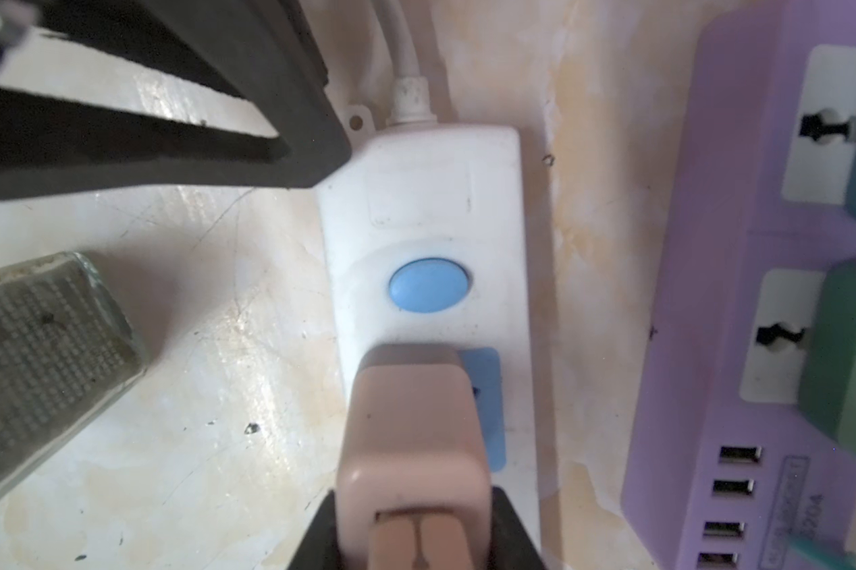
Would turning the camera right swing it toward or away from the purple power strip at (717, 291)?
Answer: toward
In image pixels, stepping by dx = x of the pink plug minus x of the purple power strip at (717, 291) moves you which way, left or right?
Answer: left
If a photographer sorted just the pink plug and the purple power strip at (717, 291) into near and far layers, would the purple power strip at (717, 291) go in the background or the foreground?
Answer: the background
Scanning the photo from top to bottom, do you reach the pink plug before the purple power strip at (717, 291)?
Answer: no
